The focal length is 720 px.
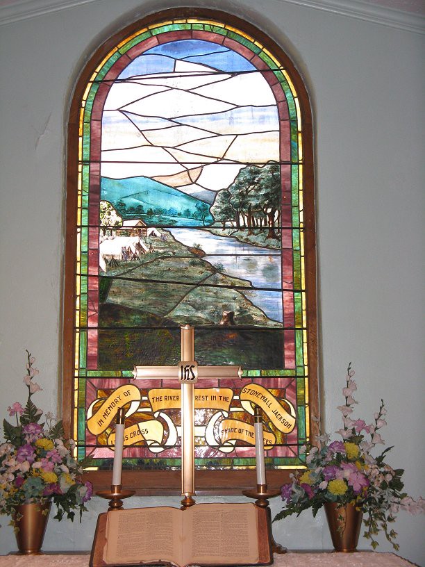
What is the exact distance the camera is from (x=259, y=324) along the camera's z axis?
13.7ft

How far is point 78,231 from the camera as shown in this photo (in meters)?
4.27

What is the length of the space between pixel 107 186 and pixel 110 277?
574mm

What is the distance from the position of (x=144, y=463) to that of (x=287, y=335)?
42.5 inches

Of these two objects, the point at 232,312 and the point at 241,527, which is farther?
the point at 232,312

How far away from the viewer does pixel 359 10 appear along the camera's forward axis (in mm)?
4434

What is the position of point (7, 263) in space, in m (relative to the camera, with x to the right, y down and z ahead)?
(-1.18, -0.11, 4.13)

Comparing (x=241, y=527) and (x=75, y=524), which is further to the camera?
(x=75, y=524)

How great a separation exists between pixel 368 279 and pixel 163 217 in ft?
4.15

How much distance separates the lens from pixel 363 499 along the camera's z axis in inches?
132

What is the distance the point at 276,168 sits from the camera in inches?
173

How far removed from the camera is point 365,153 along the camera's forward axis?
168 inches

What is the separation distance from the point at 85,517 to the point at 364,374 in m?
1.69

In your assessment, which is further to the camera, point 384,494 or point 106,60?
point 106,60

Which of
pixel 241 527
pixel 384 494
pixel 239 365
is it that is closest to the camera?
pixel 241 527

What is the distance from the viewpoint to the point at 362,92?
14.3 feet

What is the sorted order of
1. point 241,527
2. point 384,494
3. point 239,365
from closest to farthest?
point 241,527
point 384,494
point 239,365

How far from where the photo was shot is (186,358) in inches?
135

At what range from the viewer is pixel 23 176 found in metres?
4.25

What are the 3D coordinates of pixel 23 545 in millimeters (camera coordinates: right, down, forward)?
(-888, 1232, 3385)

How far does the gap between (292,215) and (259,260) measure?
1.11 ft

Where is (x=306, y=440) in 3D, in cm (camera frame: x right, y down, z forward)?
(52, 87, 399)

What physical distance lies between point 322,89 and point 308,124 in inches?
8.9
